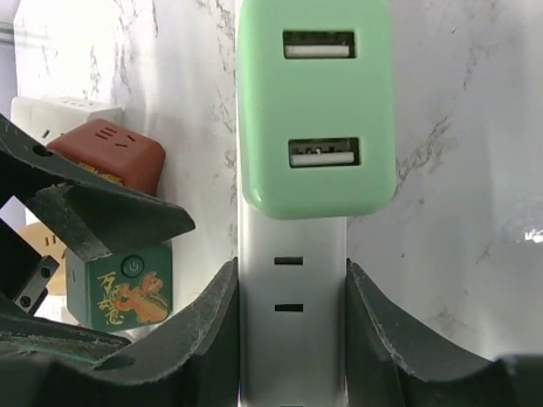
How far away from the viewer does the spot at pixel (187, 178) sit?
299 mm
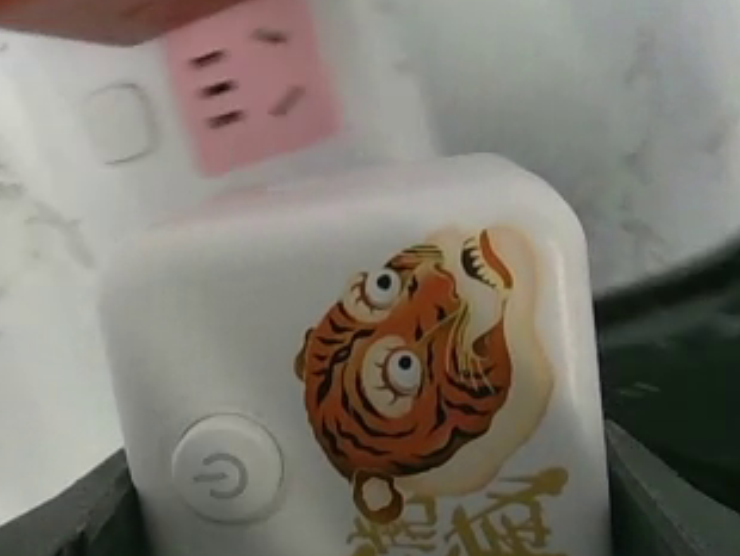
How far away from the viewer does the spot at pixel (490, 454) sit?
105 mm
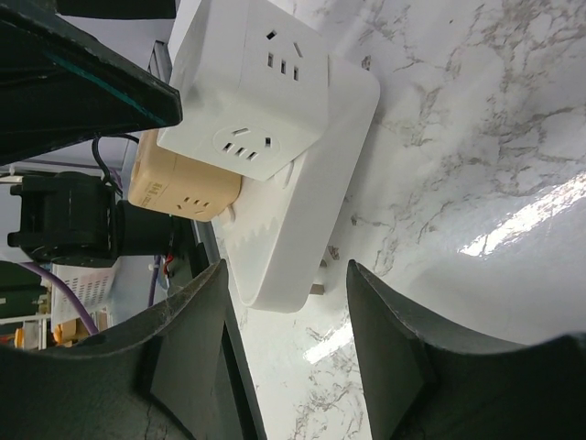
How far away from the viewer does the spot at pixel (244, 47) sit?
137 mm
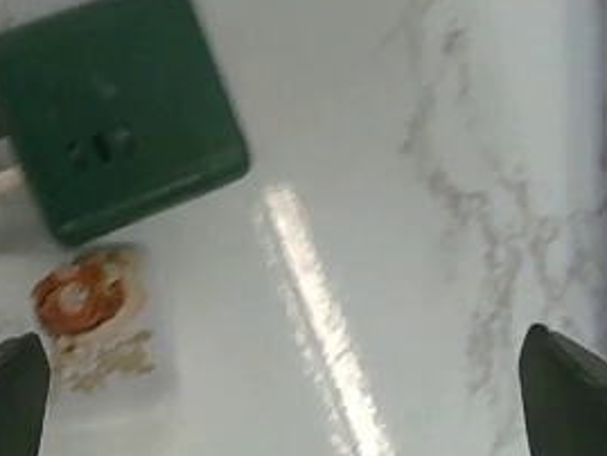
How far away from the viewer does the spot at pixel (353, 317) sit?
302 mm
